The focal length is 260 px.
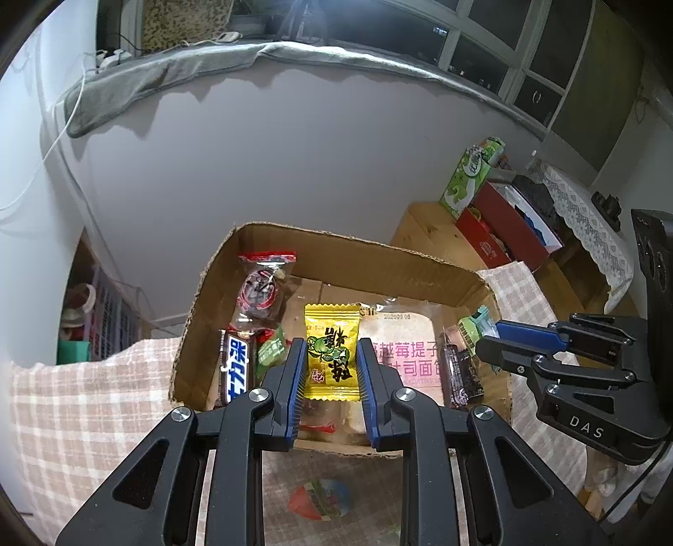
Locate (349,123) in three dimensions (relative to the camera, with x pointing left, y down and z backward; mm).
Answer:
(-41, -353, -512)

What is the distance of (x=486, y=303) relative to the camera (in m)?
0.233

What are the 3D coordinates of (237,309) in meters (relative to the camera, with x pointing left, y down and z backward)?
(0.090, 0.029, -0.234)

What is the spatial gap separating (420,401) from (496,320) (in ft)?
0.625

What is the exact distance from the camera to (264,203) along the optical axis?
0.622 m

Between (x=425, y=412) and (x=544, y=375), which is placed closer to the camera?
(x=425, y=412)

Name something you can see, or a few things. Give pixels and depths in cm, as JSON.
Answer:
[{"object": "yellow packet", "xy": [332, 353], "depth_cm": 12.0}]

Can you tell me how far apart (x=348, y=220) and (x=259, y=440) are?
76.6cm

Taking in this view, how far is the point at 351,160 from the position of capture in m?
0.604

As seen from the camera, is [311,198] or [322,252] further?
[311,198]

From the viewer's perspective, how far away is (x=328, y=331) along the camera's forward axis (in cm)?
12.3

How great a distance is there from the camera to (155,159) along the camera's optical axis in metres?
0.400

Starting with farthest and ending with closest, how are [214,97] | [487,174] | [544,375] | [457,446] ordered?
1. [487,174]
2. [214,97]
3. [544,375]
4. [457,446]

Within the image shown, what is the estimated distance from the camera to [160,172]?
1.414 feet

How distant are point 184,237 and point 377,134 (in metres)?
0.558

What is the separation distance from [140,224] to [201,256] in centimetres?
21.2

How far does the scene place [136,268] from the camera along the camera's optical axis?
598mm

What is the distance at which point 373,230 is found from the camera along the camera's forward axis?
872 mm
